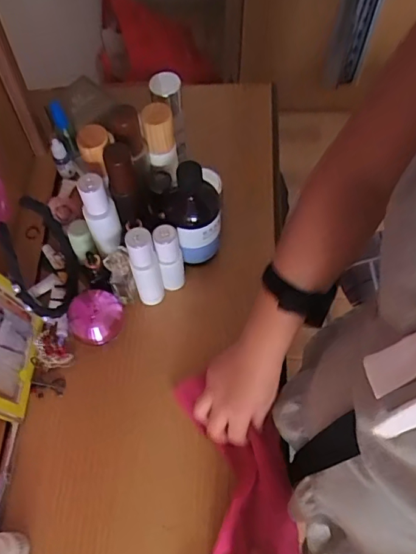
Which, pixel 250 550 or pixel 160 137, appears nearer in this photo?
pixel 250 550

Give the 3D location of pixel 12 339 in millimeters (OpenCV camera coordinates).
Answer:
(-252, 81, 585)

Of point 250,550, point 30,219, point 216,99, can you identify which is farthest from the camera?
point 216,99

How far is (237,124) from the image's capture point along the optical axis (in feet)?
2.707

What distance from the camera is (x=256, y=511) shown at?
0.505m

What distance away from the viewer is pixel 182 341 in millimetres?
663

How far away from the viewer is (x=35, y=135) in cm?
74.5

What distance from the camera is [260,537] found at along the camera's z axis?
49.6 centimetres

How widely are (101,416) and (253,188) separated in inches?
18.89

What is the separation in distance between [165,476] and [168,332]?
7.74 inches

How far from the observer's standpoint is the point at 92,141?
1.857 feet

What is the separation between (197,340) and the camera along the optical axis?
0.666m

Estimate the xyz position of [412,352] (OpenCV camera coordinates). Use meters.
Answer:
(0.104, 0.040, 0.246)

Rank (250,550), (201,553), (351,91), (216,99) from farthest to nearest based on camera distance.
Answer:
(351,91)
(216,99)
(201,553)
(250,550)

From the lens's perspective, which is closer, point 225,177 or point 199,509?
point 199,509

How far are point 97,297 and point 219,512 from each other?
32.4cm

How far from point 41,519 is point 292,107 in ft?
4.604

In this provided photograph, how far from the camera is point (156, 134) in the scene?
60.9 centimetres

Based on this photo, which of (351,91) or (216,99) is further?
(351,91)

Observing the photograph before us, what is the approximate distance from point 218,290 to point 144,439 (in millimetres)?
234

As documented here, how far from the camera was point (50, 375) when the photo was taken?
2.001 feet

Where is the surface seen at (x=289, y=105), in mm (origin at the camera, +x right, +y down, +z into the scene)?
(248, -522, 1576)

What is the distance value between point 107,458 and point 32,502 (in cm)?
10.6
